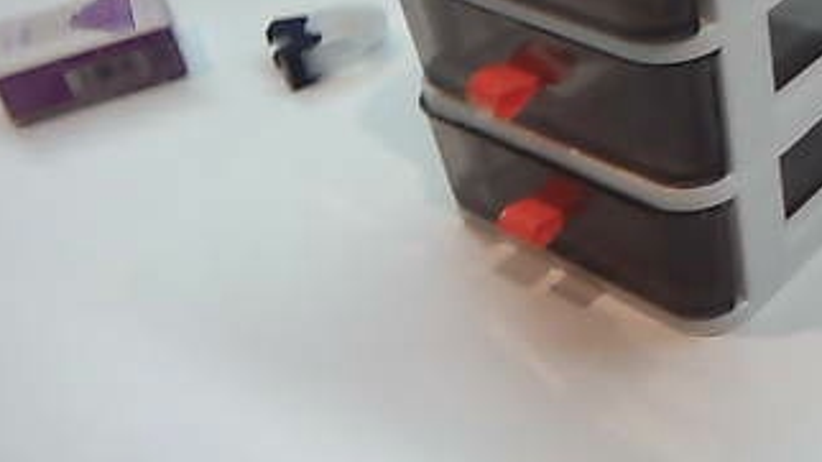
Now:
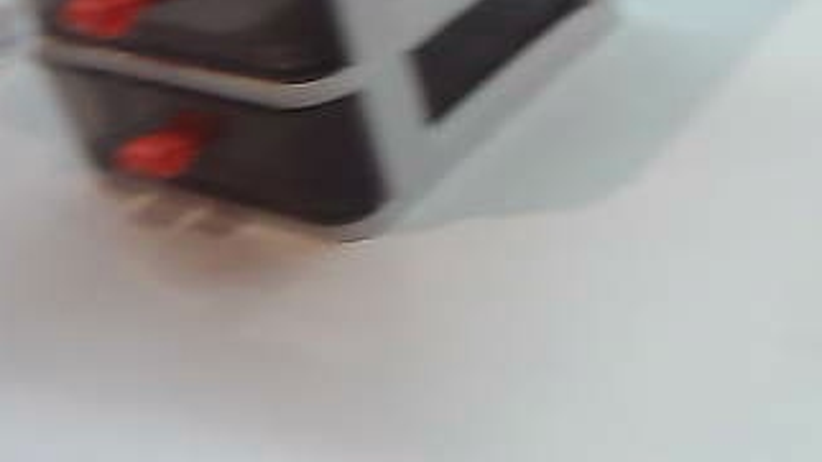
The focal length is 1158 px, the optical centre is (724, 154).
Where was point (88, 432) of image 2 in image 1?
out of view
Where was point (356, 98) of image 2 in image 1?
[730, 204]
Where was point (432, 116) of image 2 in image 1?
[788, 213]
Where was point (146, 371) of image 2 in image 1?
[505, 452]
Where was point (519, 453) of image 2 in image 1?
out of view
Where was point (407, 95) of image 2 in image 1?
[772, 198]
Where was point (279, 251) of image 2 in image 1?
[628, 333]
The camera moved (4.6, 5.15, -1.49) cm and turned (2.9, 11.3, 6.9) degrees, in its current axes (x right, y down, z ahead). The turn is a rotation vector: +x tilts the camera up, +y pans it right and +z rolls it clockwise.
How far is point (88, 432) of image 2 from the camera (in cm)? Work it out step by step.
In image 1: out of view, so can't triangulate
Depth ≈ 30.3 cm
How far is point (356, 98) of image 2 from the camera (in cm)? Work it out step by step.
In image 1: (730, 204)
Lens distortion: small
Corrected for the turn = (730, 204) rotated by (-2.9, -11.3, -6.9) degrees = (509, 277)
Parallax in y = 277 − 98 = 179 px
Pixels from centre = 277 − 154 = 123 px
Depth = (focal length × move down − pixels from centre × move ahead) / parallax = (1158 × 5.15 − 123 × (-1.49)) / 179 = (5963.7 − (-183.27)) / 179 = 6146.97 / 179 = 34.3 cm
